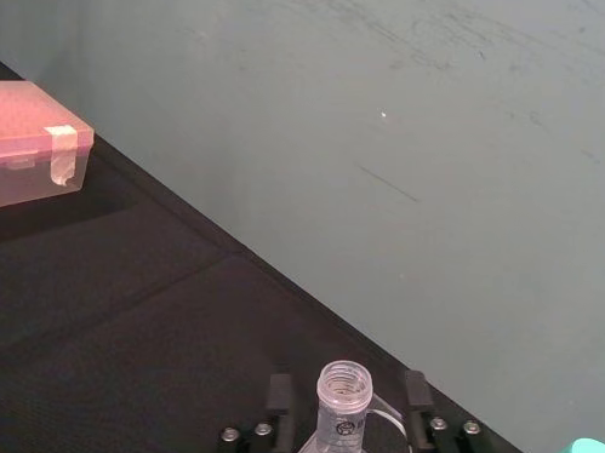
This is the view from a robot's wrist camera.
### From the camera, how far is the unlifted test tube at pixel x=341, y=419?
15.6 cm

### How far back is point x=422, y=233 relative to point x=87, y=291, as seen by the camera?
37.5 cm

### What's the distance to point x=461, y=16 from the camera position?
58.7 cm

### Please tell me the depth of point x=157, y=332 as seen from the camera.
31.7 cm

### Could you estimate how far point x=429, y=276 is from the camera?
71.3 cm

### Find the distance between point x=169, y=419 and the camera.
27.3 cm

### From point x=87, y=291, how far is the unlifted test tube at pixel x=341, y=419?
22.8 cm

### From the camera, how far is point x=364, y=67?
67.0 cm

